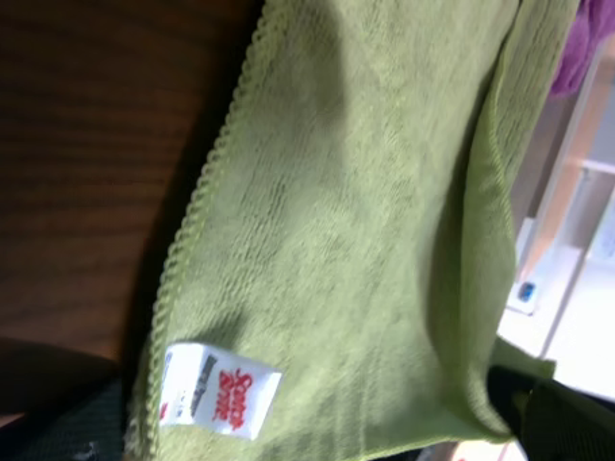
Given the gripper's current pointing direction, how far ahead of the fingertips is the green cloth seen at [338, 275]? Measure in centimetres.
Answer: Approximately 7.6 centimetres.
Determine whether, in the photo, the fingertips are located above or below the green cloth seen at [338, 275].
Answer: Below.
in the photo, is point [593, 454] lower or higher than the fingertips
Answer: Lower.
